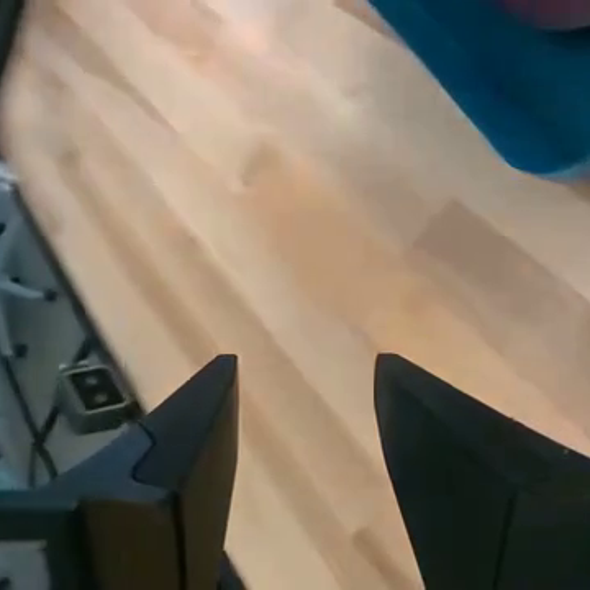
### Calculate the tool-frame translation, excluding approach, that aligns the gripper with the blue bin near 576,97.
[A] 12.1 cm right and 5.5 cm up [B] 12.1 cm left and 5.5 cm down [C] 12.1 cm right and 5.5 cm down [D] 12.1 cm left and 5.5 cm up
A

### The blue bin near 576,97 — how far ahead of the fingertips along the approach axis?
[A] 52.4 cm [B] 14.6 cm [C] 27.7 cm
B

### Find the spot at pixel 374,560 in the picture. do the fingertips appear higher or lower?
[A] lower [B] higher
B

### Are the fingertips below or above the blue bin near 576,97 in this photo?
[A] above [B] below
B

